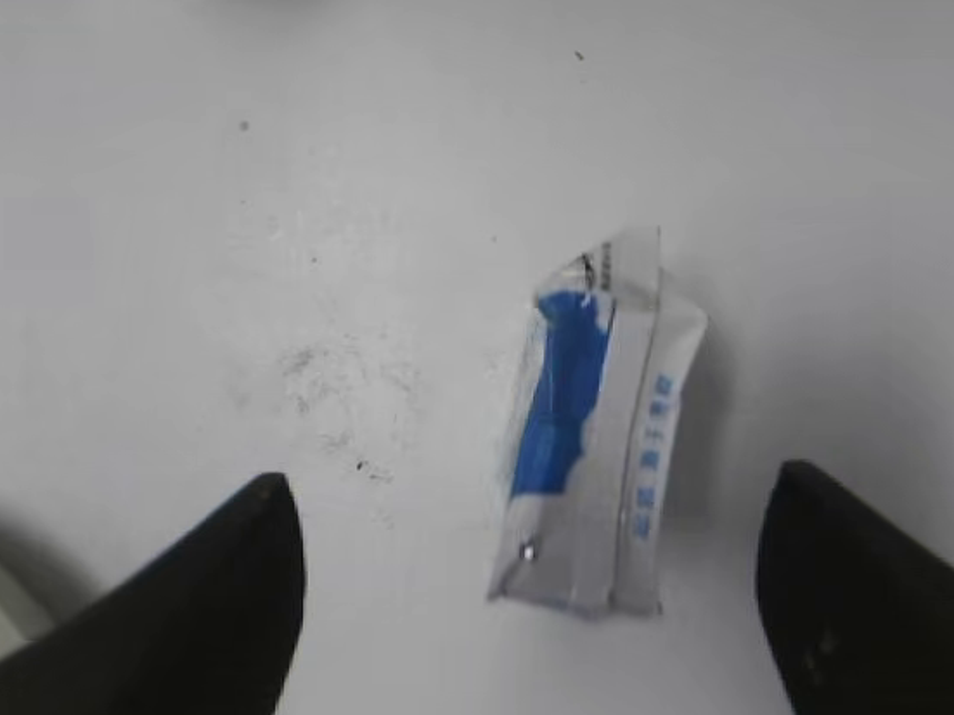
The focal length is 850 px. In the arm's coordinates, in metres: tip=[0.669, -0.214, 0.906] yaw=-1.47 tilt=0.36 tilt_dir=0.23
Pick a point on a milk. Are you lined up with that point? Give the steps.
Milk: pixel (591, 433)
Going straight down, the gripper lands at: (541, 473)
Gap right in the picture ~ 0.010 m
Gap up in the picture ~ 0.007 m
Picture right, in the arm's axes = (cos(yaw), sin(yaw)) = (cos(-1.47), sin(-1.47)) = (0.101, -0.995)
Picture up, in the arm's axes = (-sin(yaw), cos(yaw)) = (0.995, 0.101)
Move = gap right * picture right + gap up * picture up = 0.010 * (0.101, -0.995) + 0.007 * (0.995, 0.101) = (0.008, -0.009) m
Target = tip + move = (0.669, -0.214) + (0.008, -0.009) = (0.677, -0.223) m
Length of the move = sqrt(0.008**2 + (-0.009)**2) = 0.012 m
Lined up (within 0.02 m)? 0.012 < 0.02, so yes
